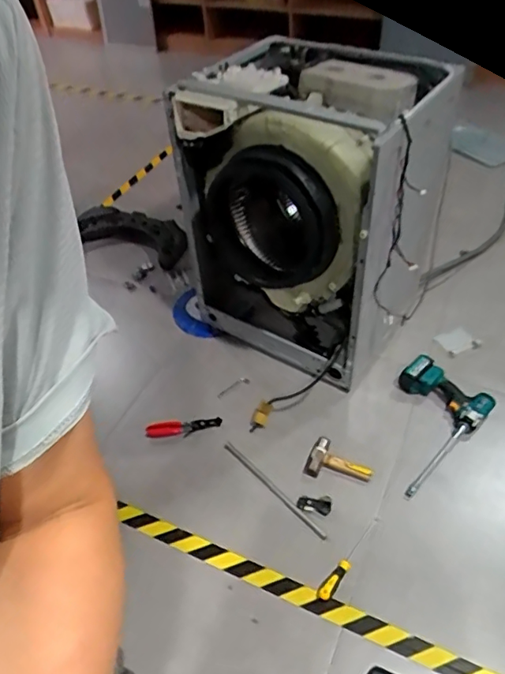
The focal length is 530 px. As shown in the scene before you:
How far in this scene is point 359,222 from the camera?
47.43 inches

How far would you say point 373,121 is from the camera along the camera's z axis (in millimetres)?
1076

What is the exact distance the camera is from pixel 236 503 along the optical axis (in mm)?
1382

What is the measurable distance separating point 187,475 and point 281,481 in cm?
25.8

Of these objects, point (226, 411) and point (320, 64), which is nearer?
point (320, 64)

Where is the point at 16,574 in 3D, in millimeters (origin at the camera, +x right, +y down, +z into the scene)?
(-121, 122, 269)

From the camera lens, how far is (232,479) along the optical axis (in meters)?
1.429

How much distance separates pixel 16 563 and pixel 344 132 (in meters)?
1.270

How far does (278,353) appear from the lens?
65.33 inches

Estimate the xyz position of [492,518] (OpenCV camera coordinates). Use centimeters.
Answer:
(58.7, 44.2, 128.3)

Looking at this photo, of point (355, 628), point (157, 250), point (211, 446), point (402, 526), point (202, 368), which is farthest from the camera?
point (157, 250)

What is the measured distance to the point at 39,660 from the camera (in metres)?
0.235

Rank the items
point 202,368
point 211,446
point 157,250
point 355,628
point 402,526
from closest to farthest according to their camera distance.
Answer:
point 355,628 < point 402,526 < point 211,446 < point 202,368 < point 157,250

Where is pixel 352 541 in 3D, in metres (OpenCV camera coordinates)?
(0.241, 0.493, 1.269)

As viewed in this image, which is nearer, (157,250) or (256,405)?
(256,405)

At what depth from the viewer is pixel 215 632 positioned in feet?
3.952

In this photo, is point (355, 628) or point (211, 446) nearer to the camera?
point (355, 628)

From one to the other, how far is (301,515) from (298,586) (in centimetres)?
17.3

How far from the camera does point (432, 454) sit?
1.396 meters

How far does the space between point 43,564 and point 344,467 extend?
3.968ft

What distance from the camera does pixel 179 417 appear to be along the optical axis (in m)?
1.546

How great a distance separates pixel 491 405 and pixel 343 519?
52.0cm

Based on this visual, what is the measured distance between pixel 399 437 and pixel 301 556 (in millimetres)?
425
